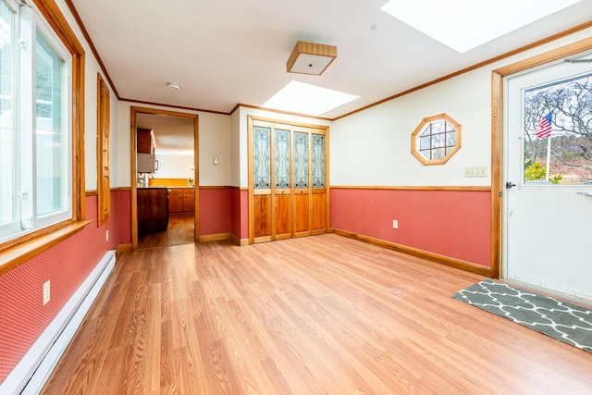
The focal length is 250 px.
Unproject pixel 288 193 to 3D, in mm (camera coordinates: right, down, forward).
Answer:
(-141, -66, 4406)

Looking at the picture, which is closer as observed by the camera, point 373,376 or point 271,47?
point 373,376

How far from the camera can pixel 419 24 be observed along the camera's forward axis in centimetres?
204

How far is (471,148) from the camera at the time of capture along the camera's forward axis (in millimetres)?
2715

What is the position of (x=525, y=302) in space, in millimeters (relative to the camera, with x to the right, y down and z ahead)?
(1873, 852, 2006)

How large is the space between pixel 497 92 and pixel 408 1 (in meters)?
1.38

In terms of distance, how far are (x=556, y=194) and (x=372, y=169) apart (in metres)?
2.11

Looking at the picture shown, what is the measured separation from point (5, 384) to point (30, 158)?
1053 millimetres

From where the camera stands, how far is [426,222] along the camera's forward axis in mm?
3178

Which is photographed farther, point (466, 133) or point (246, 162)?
point (246, 162)

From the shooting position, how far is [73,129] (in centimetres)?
188

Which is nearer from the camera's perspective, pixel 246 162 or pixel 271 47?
pixel 271 47

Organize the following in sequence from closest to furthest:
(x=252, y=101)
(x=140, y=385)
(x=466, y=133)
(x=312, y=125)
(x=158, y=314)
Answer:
(x=140, y=385) < (x=158, y=314) < (x=466, y=133) < (x=252, y=101) < (x=312, y=125)

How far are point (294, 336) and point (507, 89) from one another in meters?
3.03

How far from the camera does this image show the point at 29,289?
124cm

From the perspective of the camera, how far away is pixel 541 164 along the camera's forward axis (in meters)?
2.28

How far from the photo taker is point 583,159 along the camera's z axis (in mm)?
2053

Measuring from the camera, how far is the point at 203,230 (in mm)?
4281

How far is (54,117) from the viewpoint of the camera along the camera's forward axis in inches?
67.7

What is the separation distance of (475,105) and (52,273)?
3.90 m

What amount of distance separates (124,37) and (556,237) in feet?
13.7

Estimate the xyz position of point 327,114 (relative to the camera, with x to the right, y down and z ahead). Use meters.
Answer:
(0.58, -1.51, 4.46)

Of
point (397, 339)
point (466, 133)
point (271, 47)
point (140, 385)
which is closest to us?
point (140, 385)
